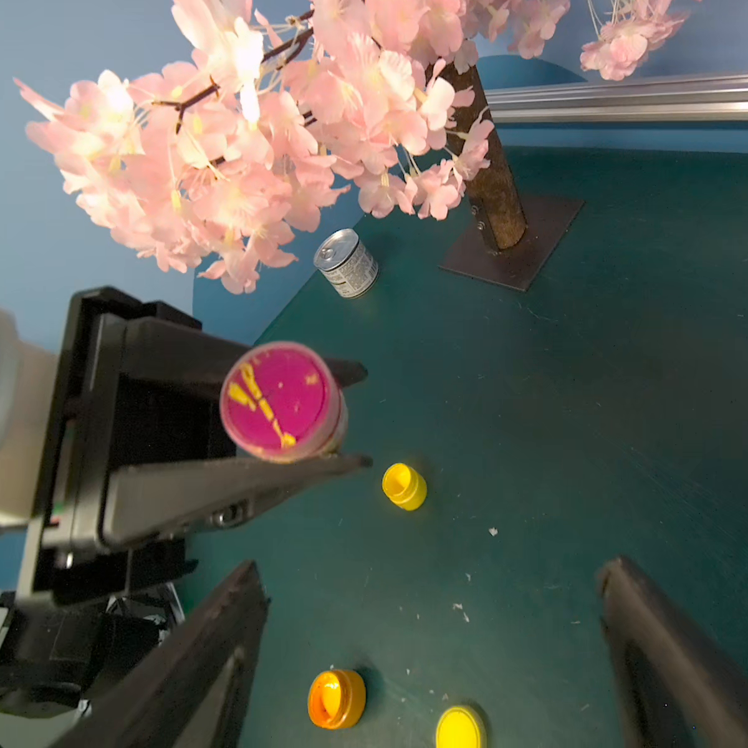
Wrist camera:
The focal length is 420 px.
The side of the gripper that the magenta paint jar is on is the left.
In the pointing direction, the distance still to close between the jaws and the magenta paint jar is 1.8 inches.
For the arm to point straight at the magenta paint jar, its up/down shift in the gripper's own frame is 0.6 inches up.
